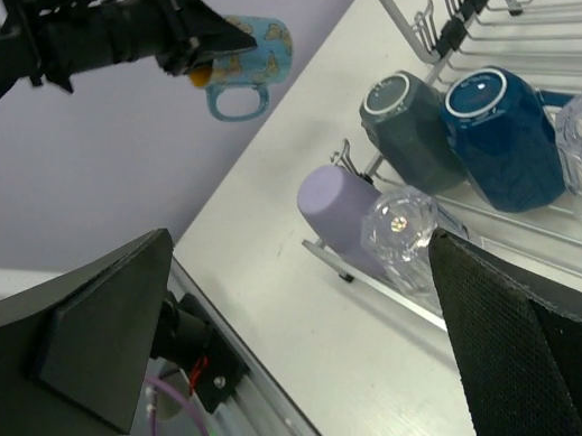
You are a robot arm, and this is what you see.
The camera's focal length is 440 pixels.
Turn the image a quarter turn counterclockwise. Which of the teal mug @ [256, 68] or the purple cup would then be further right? the purple cup
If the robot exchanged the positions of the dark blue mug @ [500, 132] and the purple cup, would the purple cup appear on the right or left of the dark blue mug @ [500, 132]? right
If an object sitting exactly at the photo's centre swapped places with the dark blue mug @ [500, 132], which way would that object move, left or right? right
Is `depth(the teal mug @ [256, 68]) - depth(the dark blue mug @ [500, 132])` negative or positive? positive
